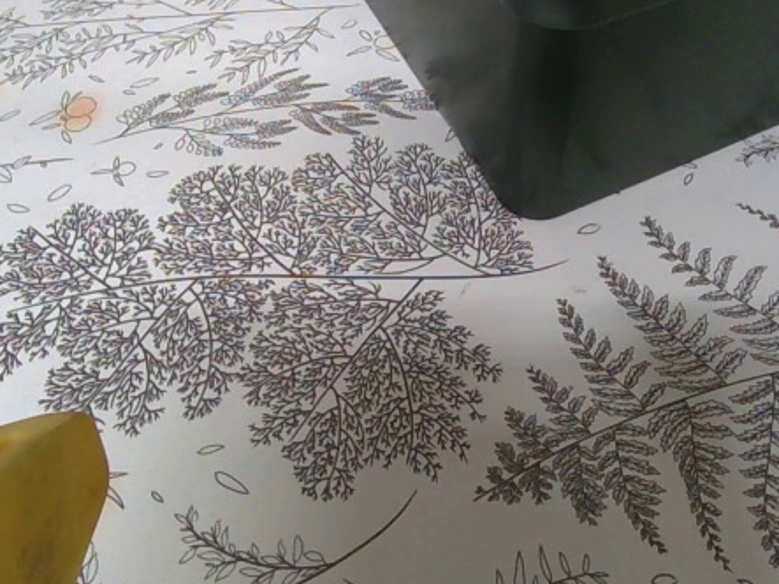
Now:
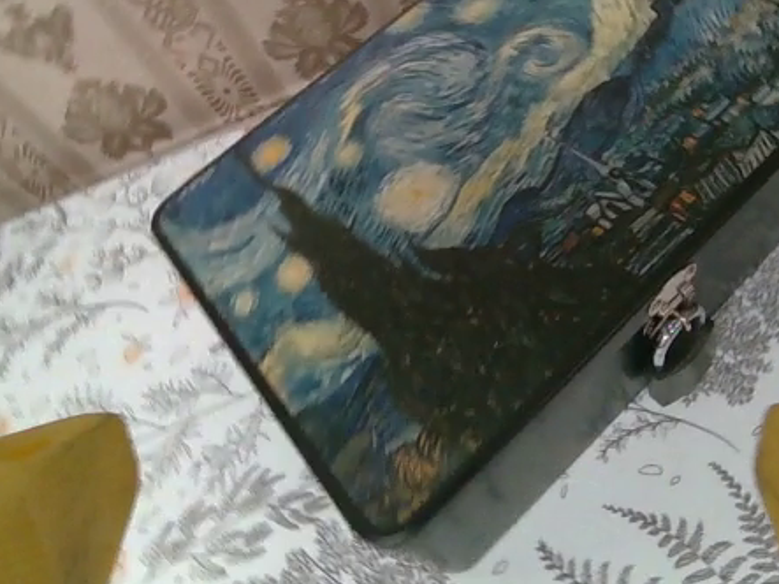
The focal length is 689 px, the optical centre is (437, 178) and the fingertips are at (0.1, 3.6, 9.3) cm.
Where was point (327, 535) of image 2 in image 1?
[366, 149]
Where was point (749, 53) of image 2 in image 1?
out of view
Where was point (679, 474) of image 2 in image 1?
out of view
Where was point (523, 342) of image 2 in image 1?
out of view
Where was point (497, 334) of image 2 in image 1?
out of view
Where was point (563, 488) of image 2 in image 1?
[688, 175]
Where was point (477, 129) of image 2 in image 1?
out of view
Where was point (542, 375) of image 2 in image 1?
out of view
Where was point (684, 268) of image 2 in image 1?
out of view
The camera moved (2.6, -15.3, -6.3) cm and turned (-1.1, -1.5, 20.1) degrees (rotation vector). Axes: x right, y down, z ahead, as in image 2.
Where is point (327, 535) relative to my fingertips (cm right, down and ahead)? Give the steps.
In image 1: (366, 149)
Lens distortion: small
Corrected for the turn = (366, 149) rotated by (1.1, 1.5, -20.1) degrees = (376, 159)
Shift in y = 159 - 535 = -376 px
Pixels from centre = 159 - 178 = -19 px
Depth = (focal length · move down - pixels from centre · move ahead) / shift = (689 · (-15.3) - (-19) · (-6.3)) / (-376) = (-10541.7 - 119.7) / (-376) = -10661.4 / (-376) = 28.4 cm
Right of the camera = (x - centre x) · depth / focal length = (327 - 437) · 28.4 / 689 = -4.5 cm
Down from the camera = (y - centre y) · depth / focal length = (535 - 178) · 28.4 / 689 = 14.7 cm
Offset = (right, down, depth) - fingertips = (-4.5, 14.7, 28.4) - (0.1, 3.6, 9.3) = (-4.6, 11.1, 19.1) cm
If I closed now, would that point be between the fingertips? no
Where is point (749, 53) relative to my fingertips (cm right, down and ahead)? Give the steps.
In image 1: out of view, so can't triangulate
Estimated depth ≈ 25.7 cm
Right of the camera = (x - centre x) · depth / focal length = (749 - 437) · 25.7 / 689 = 11.6 cm
Down from the camera = (y - centre y) · depth / focal length = (53 - 178) · 25.7 / 689 = -4.7 cm
Offset = (right, down, depth) - fingertips = (11.6, -4.7, 25.7) - (0.1, 3.6, 9.3) = (11.5, -8.3, 16.4) cm
If I closed now, would that point be between the fingertips? no
